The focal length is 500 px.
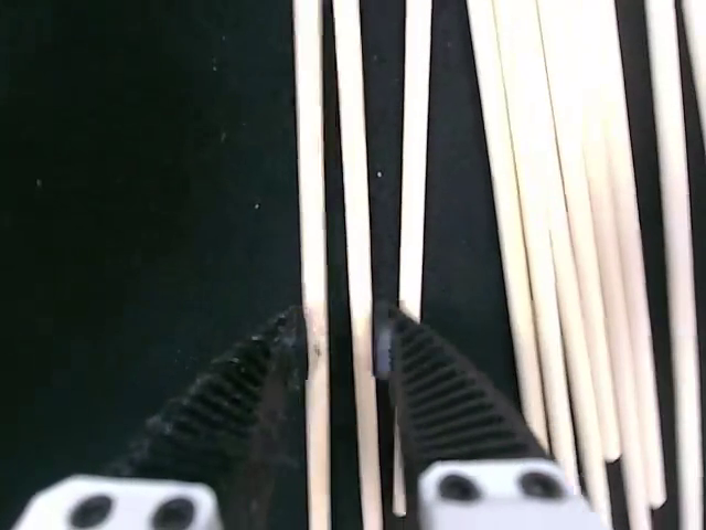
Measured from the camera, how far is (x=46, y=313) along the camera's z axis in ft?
0.432

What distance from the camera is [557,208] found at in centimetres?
13.0

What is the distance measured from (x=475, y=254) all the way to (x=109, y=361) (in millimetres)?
103

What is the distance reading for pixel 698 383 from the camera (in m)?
0.146

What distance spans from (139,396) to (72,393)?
0.018 meters

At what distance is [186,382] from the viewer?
5.46 inches

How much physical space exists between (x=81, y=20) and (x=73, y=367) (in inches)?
3.44

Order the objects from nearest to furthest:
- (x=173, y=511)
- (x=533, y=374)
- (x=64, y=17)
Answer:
(x=173, y=511), (x=64, y=17), (x=533, y=374)

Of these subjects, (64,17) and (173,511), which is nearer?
(173,511)

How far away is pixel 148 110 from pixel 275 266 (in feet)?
0.158

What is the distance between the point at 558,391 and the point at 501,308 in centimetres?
3.0

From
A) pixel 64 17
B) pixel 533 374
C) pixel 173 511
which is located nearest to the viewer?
pixel 173 511

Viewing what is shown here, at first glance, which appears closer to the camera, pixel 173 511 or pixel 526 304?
pixel 173 511

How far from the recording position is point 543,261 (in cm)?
13.3

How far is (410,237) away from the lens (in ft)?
0.426

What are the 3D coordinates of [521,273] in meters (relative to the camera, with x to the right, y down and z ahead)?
(0.046, 0.004, 0.134)

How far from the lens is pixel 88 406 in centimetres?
13.9

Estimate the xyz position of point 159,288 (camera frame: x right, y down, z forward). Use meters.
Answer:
(-0.049, 0.008, 0.131)

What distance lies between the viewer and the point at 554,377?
0.141m

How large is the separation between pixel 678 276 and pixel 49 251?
0.165 m

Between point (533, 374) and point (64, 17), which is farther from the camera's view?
point (533, 374)

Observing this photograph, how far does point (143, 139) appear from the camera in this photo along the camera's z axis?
0.121 meters

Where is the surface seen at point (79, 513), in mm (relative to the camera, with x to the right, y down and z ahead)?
(-38, 36, 71)
